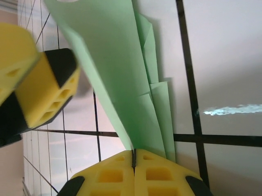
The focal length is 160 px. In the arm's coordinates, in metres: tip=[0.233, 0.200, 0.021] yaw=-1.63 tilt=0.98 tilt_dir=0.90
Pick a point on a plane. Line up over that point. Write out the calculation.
Plane: pixel (123, 73)
Going straight down, the gripper lands at: (150, 154)
Error right in the image ~ -0.009 m
Error up in the image ~ 0.052 m
Image right, in the arm's axes = (cos(yaw), sin(yaw)) = (cos(-1.63), sin(-1.63)) = (-0.059, -0.998)
Image up, in the arm's axes = (-sin(yaw), cos(yaw)) = (0.998, -0.059)
Move = error right * image right + error up * image up = -0.009 * (-0.059, -0.998) + 0.052 * (0.998, -0.059) = (0.052, 0.006) m
Target = tip + move = (0.233, 0.200) + (0.052, 0.006) = (0.285, 0.206) m
Distance to move = sqrt(0.052**2 + 0.006**2) = 0.052 m
Lined up to begin with (within 0.02 m)? 0.052 >= 0.02, so no
